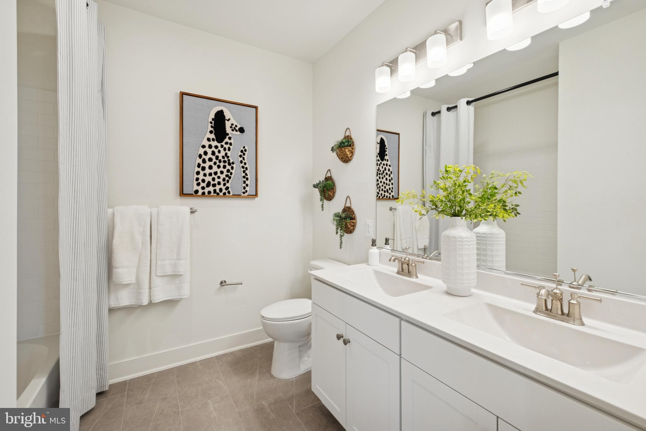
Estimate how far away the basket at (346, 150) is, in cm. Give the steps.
Endpoints: (350, 130), (338, 158)
Actual span ~ 25.4 cm
Span in the image = sqrt((350 - 338)**2 + (158 - 130)**2) = 30 px
Focal length ~ 270 px
Distance from the camera = focal length * actual span / span in the image = 270 * 25.4 / 30 = 228.6 cm
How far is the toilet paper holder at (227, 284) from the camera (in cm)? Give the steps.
Endpoints: (219, 283), (242, 283)
Actual span ~ 20.5 cm
Span in the image = 242 - 219 = 23 px
Distance from the camera = focal length * actual span / span in the image = 270 * 20.5 / 23 = 240.7 cm
